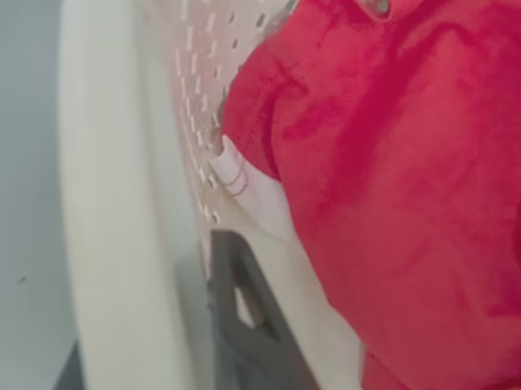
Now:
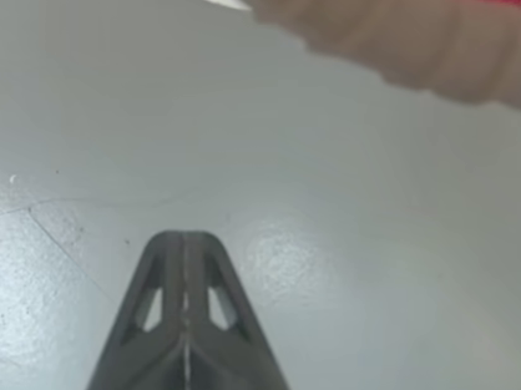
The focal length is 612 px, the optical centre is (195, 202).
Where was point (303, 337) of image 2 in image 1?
out of view
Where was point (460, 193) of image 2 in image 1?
out of view
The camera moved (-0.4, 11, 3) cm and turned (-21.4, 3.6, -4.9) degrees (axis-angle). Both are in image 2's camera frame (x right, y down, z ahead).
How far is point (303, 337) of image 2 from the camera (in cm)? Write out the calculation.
Same point in image 1: out of view, so can't triangulate
Depth by eye ≈ 27.1 cm
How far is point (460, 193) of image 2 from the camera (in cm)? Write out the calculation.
Same point in image 1: out of view, so can't triangulate
Depth by eye ≈ 26.3 cm
